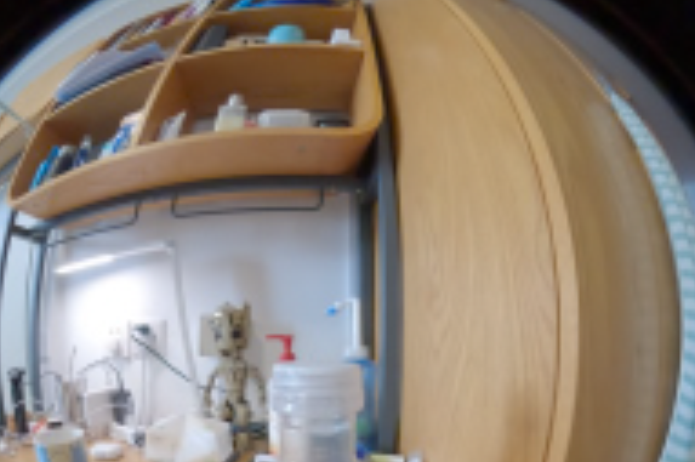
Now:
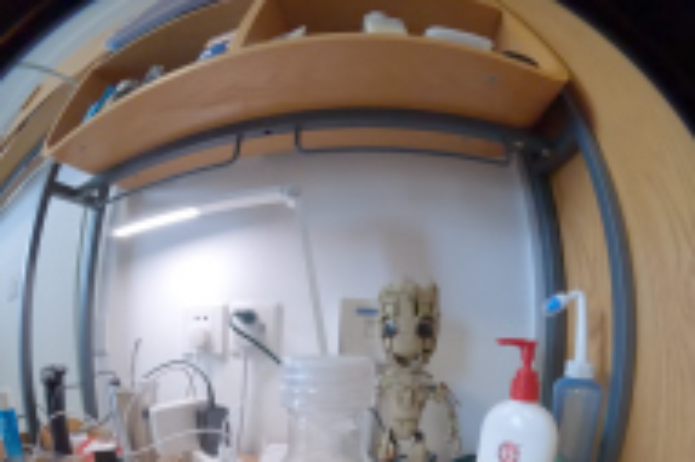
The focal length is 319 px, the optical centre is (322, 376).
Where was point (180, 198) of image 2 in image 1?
[100, 239]
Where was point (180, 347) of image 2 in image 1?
[100, 352]
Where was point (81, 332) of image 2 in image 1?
[31, 344]
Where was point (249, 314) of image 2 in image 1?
[145, 328]
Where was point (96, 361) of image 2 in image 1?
[42, 365]
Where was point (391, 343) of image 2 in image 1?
[218, 343]
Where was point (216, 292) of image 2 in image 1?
[124, 313]
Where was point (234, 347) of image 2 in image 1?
[135, 351]
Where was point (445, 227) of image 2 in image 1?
[280, 257]
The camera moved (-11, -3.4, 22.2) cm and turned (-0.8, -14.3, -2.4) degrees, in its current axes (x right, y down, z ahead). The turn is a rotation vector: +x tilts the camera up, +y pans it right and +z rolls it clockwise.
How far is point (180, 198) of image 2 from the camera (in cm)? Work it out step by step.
In image 1: (100, 239)
Lens distortion: too large to triangulate
Estimated depth ~ 49.7 cm
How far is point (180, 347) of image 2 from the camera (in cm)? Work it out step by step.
In image 1: (100, 352)
Lens distortion: too large to triangulate
Estimated depth ~ 53.0 cm
